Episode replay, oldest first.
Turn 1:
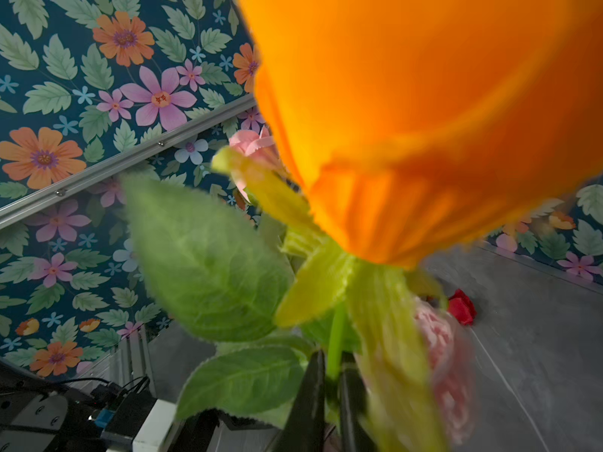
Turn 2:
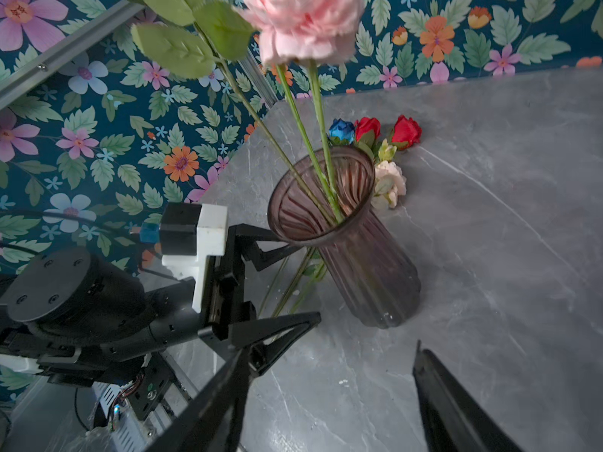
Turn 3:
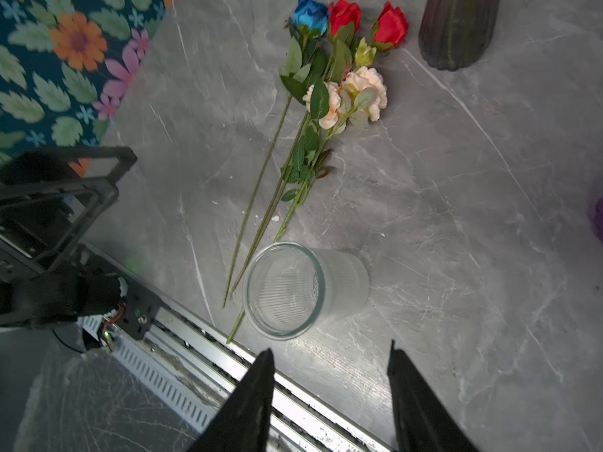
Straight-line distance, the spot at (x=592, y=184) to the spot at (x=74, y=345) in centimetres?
85.6 centimeters
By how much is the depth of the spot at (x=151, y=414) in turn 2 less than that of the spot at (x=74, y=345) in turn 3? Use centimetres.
7.9 centimeters
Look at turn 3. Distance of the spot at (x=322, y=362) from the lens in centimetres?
36.3 centimeters
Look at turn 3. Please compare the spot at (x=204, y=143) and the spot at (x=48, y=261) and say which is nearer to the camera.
The spot at (x=48, y=261)
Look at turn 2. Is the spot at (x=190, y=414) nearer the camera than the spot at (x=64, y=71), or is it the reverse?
The spot at (x=190, y=414)
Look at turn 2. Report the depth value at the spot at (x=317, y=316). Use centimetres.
23.4 centimeters
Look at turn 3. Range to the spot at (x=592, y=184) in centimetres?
27.7 centimeters
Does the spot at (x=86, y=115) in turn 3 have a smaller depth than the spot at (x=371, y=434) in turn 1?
Nope
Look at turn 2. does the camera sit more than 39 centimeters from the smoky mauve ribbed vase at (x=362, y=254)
Nope
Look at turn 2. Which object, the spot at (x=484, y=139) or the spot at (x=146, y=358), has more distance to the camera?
The spot at (x=146, y=358)
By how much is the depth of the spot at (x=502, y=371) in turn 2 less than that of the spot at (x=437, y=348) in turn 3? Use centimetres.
6.9 centimeters
